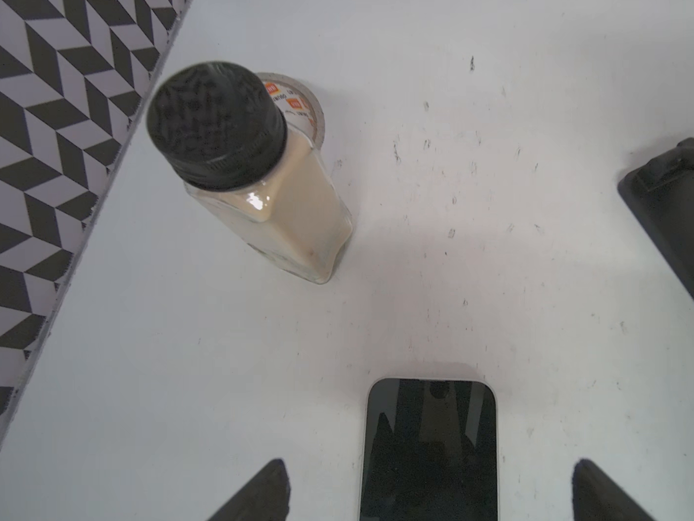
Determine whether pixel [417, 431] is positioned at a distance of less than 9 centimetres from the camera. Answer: Nope
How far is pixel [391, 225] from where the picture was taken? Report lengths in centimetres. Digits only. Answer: 22.3
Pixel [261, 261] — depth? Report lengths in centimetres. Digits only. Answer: 23.9
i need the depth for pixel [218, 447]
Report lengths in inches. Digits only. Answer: 8.1
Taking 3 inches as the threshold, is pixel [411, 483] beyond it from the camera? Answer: Yep
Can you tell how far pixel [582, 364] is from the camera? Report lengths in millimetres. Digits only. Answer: 164
